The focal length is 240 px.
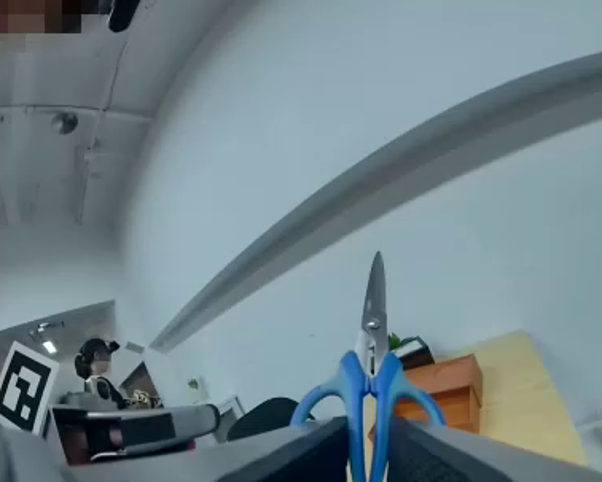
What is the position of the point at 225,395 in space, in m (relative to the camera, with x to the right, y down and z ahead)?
(-0.746, 1.312, 1.894)

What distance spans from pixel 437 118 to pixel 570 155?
461mm

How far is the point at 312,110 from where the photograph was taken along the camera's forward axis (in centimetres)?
94.8

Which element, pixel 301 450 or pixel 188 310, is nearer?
pixel 301 450

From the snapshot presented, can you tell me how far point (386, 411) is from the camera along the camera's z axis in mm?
88

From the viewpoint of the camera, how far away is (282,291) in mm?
1290

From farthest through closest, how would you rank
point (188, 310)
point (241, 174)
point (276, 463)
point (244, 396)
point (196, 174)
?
point (188, 310) → point (244, 396) → point (196, 174) → point (241, 174) → point (276, 463)

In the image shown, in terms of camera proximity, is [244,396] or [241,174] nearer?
[241,174]

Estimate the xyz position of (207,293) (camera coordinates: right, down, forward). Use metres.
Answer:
(-0.657, 0.340, 1.675)

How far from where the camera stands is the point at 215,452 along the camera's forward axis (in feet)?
0.194

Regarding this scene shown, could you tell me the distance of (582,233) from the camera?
0.449 meters

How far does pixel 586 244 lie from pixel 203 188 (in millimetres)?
1807

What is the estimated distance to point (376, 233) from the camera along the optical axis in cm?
93.2

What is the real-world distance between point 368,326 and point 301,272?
3.522 ft

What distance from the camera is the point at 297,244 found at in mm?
1201

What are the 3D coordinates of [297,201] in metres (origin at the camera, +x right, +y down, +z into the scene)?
(-0.017, -0.157, 0.986)

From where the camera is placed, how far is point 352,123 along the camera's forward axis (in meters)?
0.833

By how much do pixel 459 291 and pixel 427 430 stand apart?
83.2 cm

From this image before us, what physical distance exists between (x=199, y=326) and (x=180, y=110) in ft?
5.446

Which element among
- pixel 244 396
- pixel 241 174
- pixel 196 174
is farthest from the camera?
pixel 244 396

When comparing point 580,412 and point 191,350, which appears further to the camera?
point 191,350

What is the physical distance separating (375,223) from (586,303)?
0.839m

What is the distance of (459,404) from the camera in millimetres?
384
